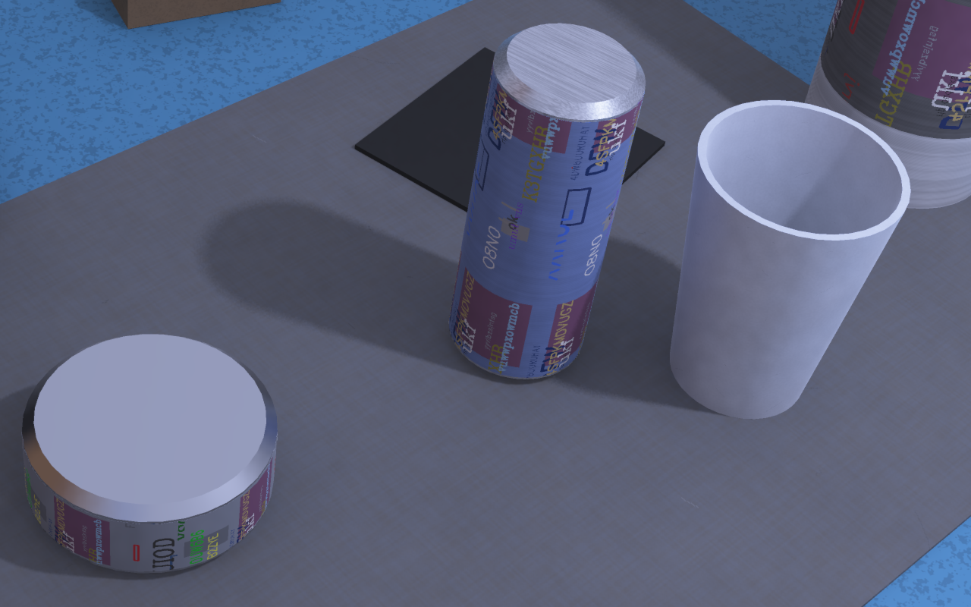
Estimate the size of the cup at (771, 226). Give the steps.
Real size ≈ 12.0 cm
Edge pixels: (681, 386), (836, 113)
Apparent size = √((836 − 681)² + (386 − 113)²) = 314 px
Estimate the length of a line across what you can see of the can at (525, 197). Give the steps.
Real size ≈ 5.2 cm
Edge pixels: (471, 187), (614, 215)
Apparent size = √((614 − 471)² + (215 − 187)²) = 146 px
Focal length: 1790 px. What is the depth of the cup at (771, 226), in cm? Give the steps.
Depth = focal length × real size ÷ apparent size = 1790 × 12.0 ÷ 314 = 68.4 cm
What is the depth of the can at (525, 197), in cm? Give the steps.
Depth = focal length × real size ÷ apparent size = 1790 × 5.2 ÷ 146 = 63.8 cm
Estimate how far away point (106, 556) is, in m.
0.589
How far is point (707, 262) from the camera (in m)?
0.643
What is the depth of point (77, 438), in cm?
59.1
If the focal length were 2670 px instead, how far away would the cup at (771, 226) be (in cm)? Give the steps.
Depth = focal length × real size ÷ apparent size = 2670 × 12.0 ÷ 314 = 102.0 cm
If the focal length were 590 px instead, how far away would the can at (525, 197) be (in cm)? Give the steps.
Depth = focal length × real size ÷ apparent size = 590 × 5.2 ÷ 146 = 21.0 cm
